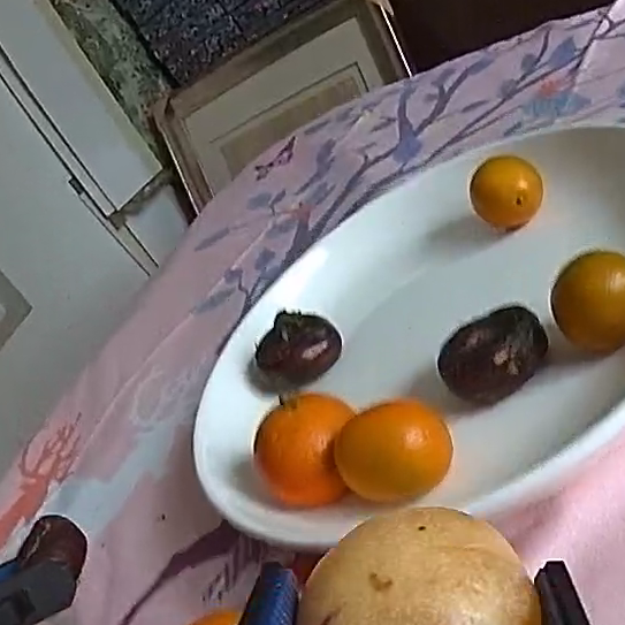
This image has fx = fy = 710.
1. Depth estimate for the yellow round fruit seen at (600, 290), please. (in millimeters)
approximately 239 millimeters
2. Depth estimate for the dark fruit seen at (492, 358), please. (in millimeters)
approximately 255 millimeters
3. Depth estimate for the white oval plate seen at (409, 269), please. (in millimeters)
approximately 383 millimeters
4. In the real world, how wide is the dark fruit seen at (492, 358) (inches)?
approximately 1.7 inches
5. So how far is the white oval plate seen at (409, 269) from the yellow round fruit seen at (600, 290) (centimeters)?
approximately 16.2 centimeters
